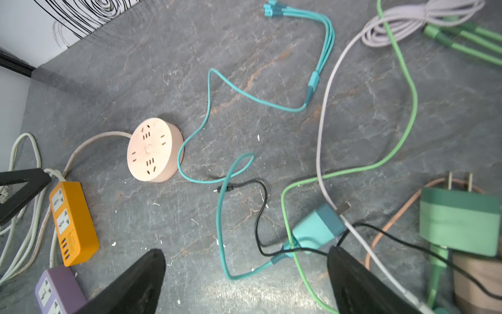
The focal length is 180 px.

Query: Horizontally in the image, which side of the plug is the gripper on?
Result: Right
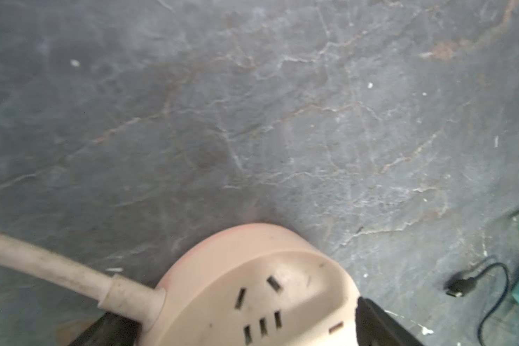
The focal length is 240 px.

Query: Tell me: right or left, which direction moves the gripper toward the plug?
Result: Right
